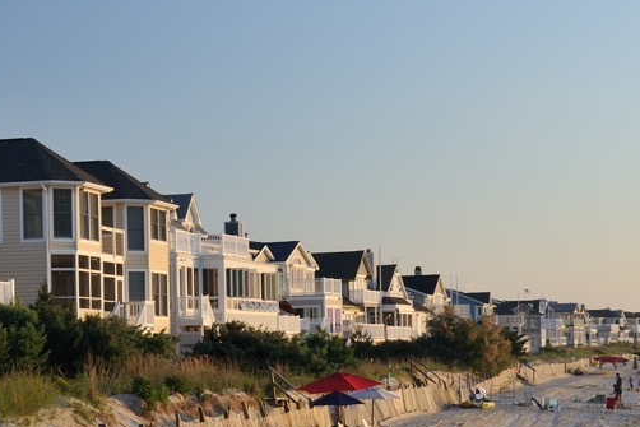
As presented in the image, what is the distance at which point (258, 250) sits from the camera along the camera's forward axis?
73573 millimetres

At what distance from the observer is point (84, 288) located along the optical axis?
45.8m

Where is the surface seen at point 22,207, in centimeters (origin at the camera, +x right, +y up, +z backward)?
(-984, 24, -4502)

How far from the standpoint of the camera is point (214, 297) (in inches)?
2327

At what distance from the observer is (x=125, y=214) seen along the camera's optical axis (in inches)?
1990

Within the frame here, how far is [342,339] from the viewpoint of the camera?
65370 millimetres

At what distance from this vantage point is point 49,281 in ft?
147

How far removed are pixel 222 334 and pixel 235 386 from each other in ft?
30.0

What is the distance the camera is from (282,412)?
3568cm

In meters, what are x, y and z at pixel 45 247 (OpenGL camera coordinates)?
(-9.05, -1.11, -44.90)

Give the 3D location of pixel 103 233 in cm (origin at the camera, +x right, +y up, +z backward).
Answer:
(-758, -70, -4806)

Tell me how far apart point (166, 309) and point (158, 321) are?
219 cm

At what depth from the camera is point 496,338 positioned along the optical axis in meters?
78.1

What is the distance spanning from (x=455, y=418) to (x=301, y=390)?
16.6 metres

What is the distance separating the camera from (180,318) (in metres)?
54.5

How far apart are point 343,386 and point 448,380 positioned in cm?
2935
